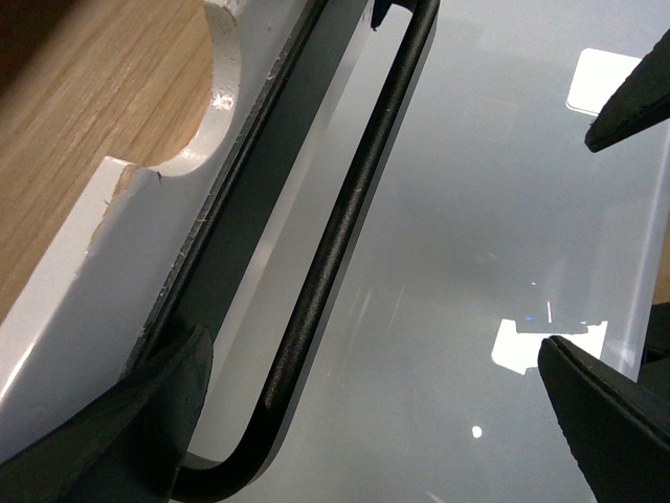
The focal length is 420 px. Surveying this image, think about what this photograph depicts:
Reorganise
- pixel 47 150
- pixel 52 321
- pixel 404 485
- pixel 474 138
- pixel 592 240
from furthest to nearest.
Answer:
pixel 474 138, pixel 592 240, pixel 404 485, pixel 47 150, pixel 52 321

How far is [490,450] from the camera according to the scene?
229 mm

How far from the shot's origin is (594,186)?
27.4 centimetres

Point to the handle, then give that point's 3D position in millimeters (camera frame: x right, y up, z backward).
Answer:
(335,241), at (0, 4, -101)

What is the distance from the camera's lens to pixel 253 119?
106 millimetres

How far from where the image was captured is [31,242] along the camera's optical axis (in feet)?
0.520

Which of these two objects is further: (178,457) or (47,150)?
(47,150)

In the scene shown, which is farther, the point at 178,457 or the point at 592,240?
the point at 592,240

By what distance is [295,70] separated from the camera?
0.114 meters

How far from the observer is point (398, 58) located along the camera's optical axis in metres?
0.120

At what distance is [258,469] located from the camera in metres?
0.087

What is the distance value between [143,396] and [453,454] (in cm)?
20.4

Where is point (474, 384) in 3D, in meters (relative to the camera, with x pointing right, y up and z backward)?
(0.082, -0.074, -0.242)

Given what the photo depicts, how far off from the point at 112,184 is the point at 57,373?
34 mm

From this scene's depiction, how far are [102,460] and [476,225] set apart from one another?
256 millimetres

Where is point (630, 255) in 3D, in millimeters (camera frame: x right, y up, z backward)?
(183, 1, -255)

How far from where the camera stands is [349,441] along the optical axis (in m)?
0.241

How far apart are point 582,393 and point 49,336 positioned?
101 millimetres
